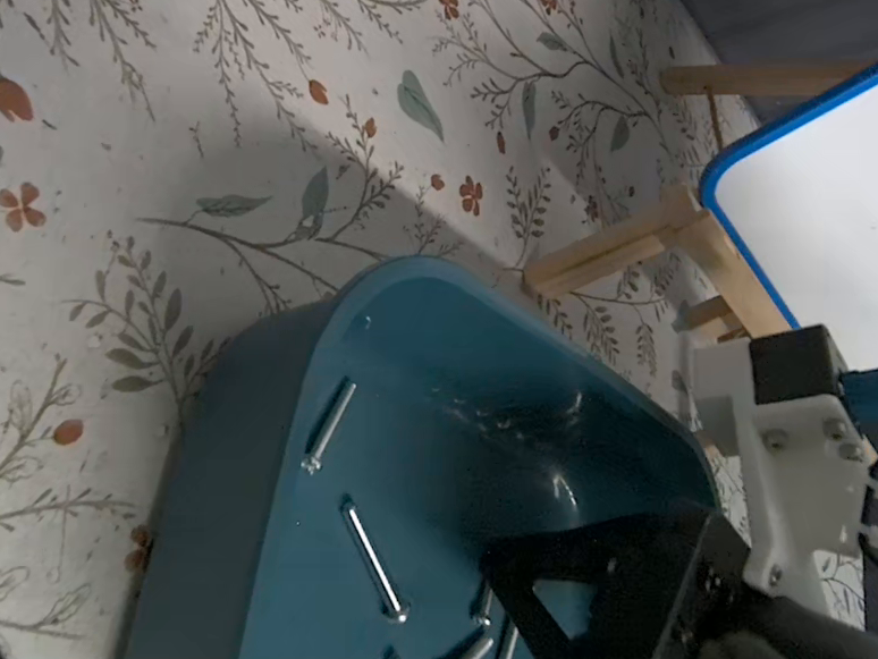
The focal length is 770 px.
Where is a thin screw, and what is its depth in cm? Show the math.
Location: (393, 605)
Edges: (342, 503), (400, 622)
Size in pixels = √((400 - 342)² + (622 - 503)²) = 132 px
Real size ≈ 4.5 cm
Depth = focal length × real size / size in pixels = 770 × 4.5 / 132 = 26.2 cm
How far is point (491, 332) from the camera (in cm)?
23.5
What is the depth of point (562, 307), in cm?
36.6
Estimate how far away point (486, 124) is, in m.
0.341
